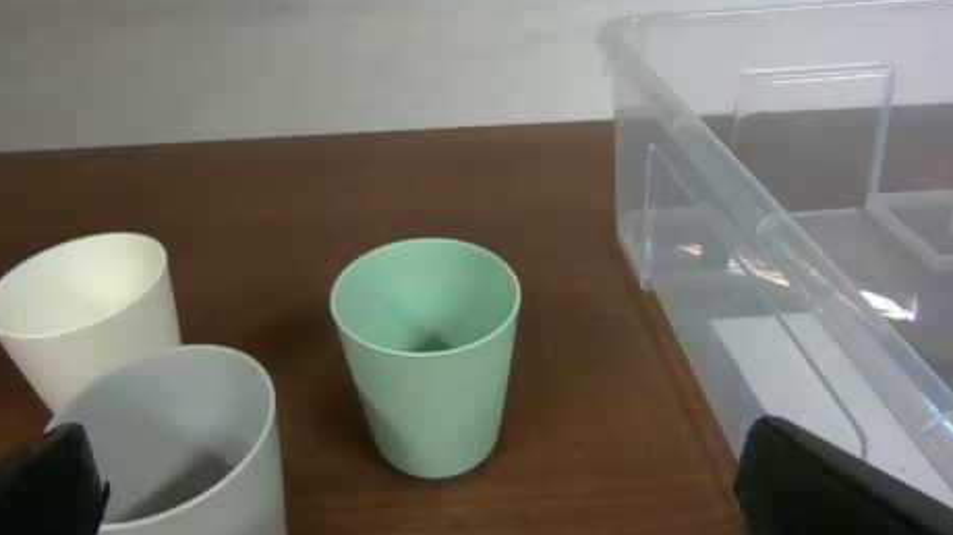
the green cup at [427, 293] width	6.2 centimetres.
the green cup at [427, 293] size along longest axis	10.2 centimetres.
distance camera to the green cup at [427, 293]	31.4 centimetres.
